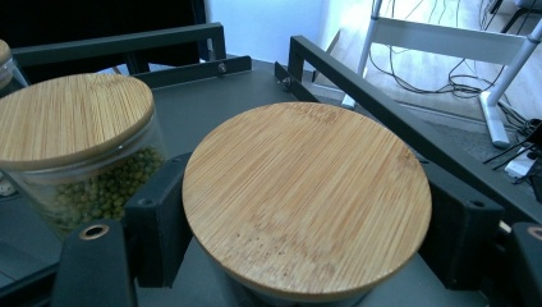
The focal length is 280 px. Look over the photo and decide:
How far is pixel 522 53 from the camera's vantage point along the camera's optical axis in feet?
4.442

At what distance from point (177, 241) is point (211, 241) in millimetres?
20

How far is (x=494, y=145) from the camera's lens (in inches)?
53.47

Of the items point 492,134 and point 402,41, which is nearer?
point 492,134

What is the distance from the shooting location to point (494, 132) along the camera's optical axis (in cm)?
138.8

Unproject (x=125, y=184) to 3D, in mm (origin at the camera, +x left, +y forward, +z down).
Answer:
(62, 120, 14)

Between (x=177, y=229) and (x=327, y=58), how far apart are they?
20.2cm

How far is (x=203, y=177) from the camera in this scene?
3.00 inches

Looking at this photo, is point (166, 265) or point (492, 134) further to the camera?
point (492, 134)

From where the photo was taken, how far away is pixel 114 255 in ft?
0.185

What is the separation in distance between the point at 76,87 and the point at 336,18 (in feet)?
6.985

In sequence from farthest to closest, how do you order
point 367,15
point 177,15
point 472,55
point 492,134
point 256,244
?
point 367,15 > point 472,55 > point 492,134 > point 177,15 > point 256,244

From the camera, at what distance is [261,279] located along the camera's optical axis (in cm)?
5.5

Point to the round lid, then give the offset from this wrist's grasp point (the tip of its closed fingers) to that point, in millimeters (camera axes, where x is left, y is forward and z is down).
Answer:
[306, 192], offset (0, -41, 4)

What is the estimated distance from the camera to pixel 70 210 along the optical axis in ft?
0.380

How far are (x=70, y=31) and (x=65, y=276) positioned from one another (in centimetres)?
146.3

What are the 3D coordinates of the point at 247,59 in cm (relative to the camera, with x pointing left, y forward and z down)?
(2.6, 32.0, -10.8)

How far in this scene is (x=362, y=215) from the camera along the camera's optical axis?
0.217ft
